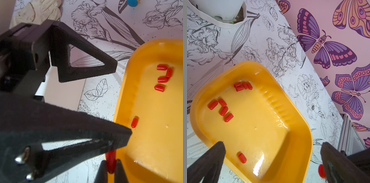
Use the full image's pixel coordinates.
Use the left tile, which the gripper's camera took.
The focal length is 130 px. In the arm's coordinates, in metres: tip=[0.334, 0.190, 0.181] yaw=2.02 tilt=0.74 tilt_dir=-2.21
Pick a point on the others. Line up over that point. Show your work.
Others: pixel (134, 122)
Spot straight below the gripper: (110, 167)
Gap right in the image ~ -0.019 m (as if seen from straight overhead; perspective puts the point's pixel right of the landing spot)
Gap up in the image ~ 0.027 m
Image right, in the arm's axes = (cos(yaw), sin(yaw)) = (cos(2.02), sin(2.02)) = (-0.434, 0.901)
Image up, in the arm's axes = (-sin(yaw), cos(yaw)) = (-0.901, -0.434)
Move = gap right * image right + gap up * image up = -0.019 * (-0.434, 0.901) + 0.027 * (-0.901, -0.434) = (-0.016, -0.029) m
New position = tip + move = (0.334, 0.190) + (-0.016, -0.029) = (0.318, 0.161) m
Distance to move = sqrt((-0.016)**2 + (-0.029)**2) = 0.033 m
Lined up before the move (within 0.02 m)? 0.033 >= 0.02, so no
